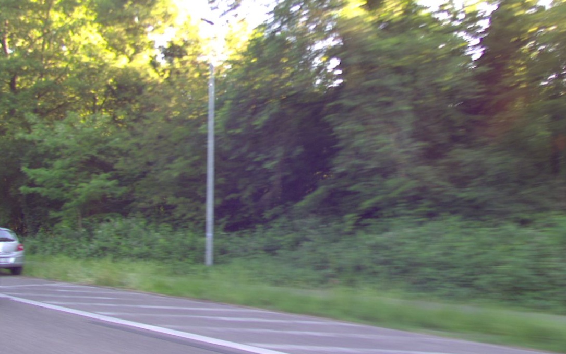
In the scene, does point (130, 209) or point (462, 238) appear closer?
point (462, 238)

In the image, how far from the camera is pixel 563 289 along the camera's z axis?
37.1 feet

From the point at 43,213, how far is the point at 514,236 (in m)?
24.6

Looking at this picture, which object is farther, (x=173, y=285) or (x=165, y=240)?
(x=165, y=240)

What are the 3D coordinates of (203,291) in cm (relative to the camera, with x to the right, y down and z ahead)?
(-184, 254, 1171)

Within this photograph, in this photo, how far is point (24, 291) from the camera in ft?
28.2

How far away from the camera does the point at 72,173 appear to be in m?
23.7

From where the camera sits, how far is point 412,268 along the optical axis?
13.2 m

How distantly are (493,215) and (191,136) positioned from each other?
38.0ft

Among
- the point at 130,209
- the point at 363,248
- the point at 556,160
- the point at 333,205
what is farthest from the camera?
the point at 130,209

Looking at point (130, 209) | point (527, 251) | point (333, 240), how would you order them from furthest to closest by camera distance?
1. point (130, 209)
2. point (333, 240)
3. point (527, 251)

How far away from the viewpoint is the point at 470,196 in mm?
17652

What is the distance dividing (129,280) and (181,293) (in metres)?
2.07

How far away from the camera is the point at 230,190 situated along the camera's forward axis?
24.5m

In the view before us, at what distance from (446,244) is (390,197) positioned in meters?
3.94

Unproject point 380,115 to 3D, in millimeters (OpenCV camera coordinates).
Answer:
(3310, -2021, 18184)

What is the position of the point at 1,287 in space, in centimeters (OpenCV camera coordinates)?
(-454, 173, 815)

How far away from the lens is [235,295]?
36.7ft

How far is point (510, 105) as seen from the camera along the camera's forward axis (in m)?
25.5

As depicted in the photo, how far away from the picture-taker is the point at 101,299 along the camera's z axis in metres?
11.3

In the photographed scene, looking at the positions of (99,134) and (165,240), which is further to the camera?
(99,134)

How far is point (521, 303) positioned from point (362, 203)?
26.5 ft

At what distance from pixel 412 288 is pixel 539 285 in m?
2.80
